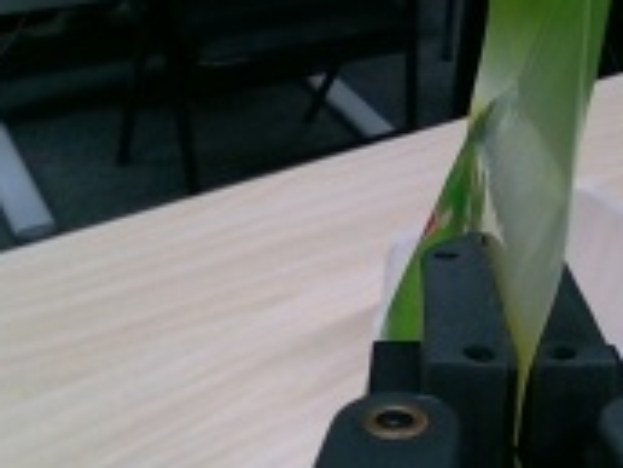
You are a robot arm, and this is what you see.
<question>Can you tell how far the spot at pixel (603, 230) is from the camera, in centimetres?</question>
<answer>40.7 centimetres</answer>
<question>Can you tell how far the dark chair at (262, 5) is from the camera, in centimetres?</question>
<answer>131.0 centimetres</answer>
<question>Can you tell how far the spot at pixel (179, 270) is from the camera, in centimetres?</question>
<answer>48.8 centimetres</answer>
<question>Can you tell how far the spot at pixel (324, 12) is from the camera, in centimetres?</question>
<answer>132.2 centimetres</answer>
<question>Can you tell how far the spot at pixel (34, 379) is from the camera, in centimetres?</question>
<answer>41.8 centimetres</answer>
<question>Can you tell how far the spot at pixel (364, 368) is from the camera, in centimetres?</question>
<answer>42.7 centimetres</answer>
